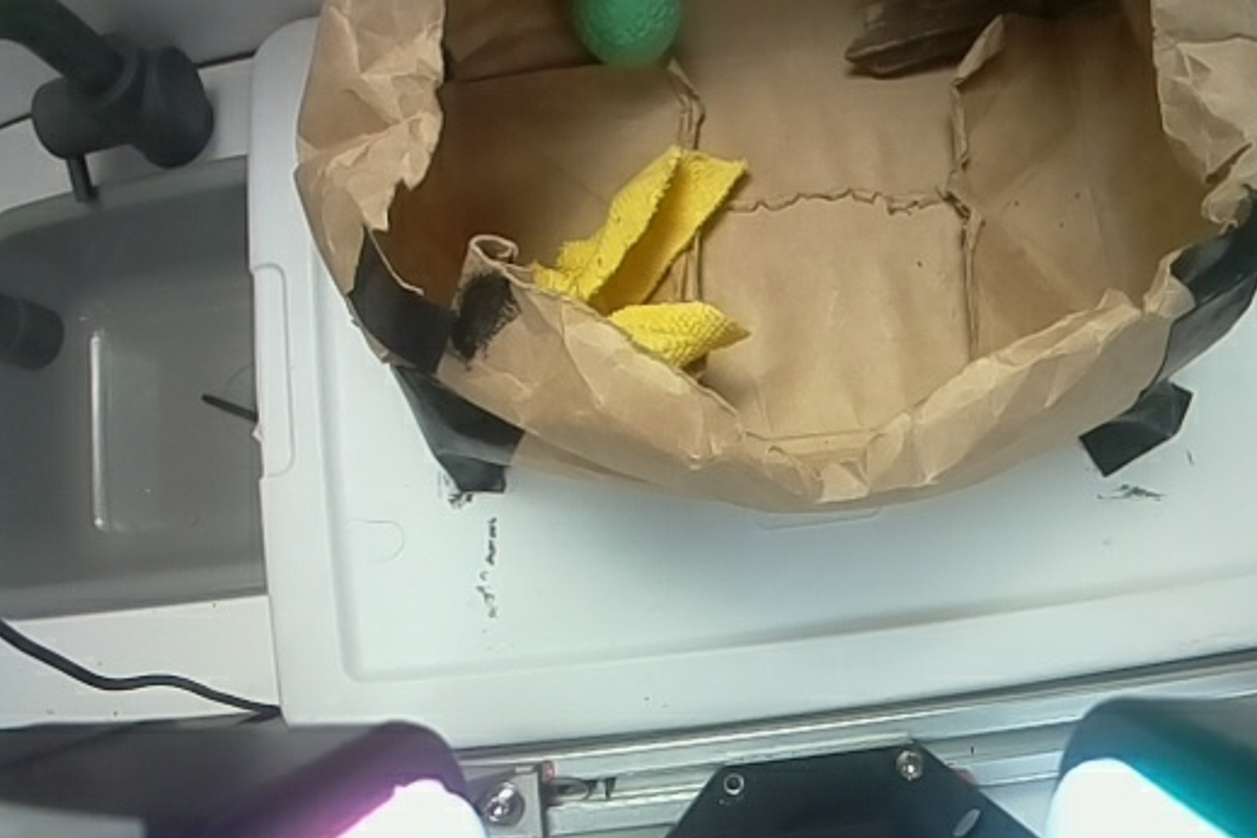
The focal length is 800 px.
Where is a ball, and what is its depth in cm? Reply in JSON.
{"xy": [626, 6], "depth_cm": 25.9}
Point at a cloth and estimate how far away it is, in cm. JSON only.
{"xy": [645, 238], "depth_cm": 28.2}
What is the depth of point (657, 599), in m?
0.291
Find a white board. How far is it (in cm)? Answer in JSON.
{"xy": [798, 604], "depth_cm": 29.0}
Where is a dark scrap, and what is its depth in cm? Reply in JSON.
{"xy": [933, 30], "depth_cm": 28.4}
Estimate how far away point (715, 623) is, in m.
0.290
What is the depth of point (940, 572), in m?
0.290
